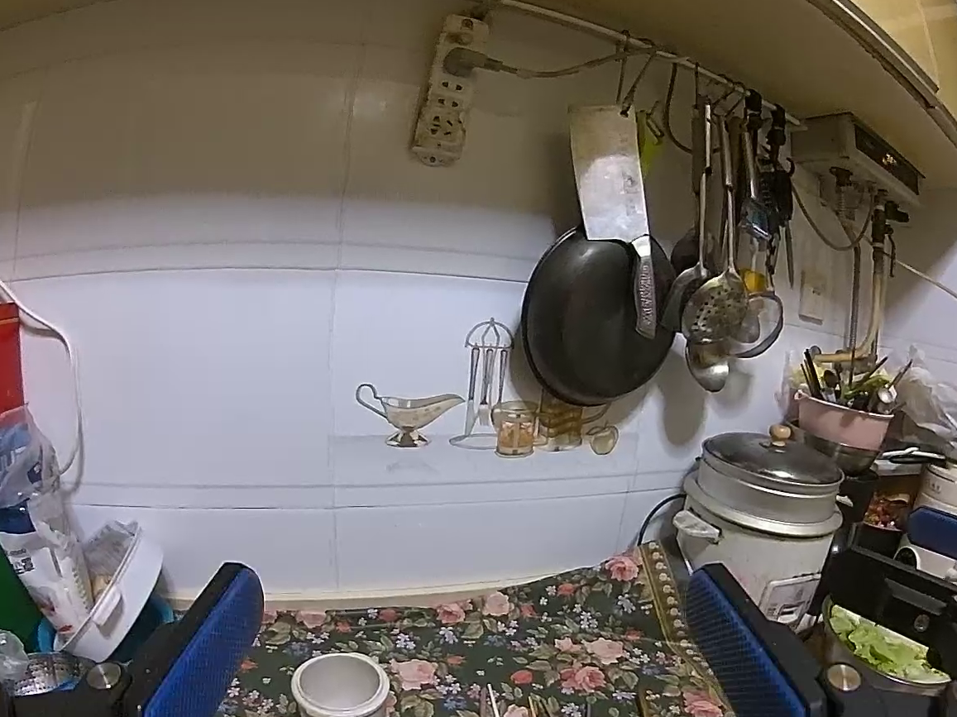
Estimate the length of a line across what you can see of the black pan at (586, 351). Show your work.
Real size: about 14.9 cm
Edge pixels: (524, 350), (632, 295)
Size in the image = sqrt((632 - 524)^2 + (350 - 295)^2) = 121 px
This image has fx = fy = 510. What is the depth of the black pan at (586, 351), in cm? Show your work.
Distance from the camera = focal length * real size / size in the image = 510 * 14.9 / 121 = 62.8 cm
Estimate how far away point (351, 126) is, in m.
0.51
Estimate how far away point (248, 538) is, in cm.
60.3
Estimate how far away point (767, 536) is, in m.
0.57
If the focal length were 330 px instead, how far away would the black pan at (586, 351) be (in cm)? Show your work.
Distance from the camera = focal length * real size / size in the image = 330 * 14.9 / 121 = 40.6 cm
